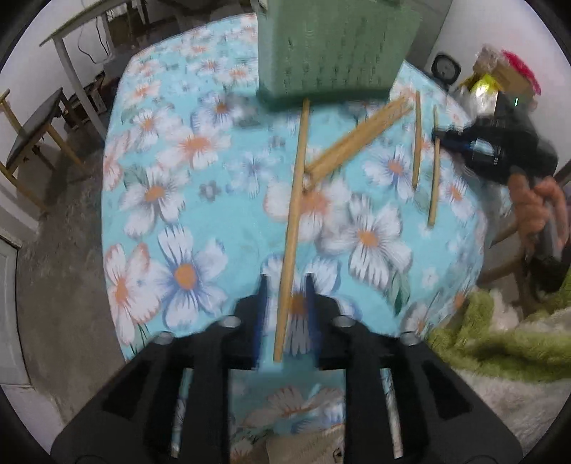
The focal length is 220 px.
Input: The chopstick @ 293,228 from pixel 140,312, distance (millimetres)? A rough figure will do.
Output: 125 mm
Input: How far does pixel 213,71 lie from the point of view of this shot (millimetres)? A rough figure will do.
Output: 237 mm
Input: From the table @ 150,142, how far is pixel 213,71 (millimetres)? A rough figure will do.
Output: 153 mm
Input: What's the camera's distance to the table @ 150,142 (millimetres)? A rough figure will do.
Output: 172 mm
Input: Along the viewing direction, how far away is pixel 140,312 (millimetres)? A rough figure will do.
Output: 118 mm
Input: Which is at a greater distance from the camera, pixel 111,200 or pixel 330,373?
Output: pixel 111,200
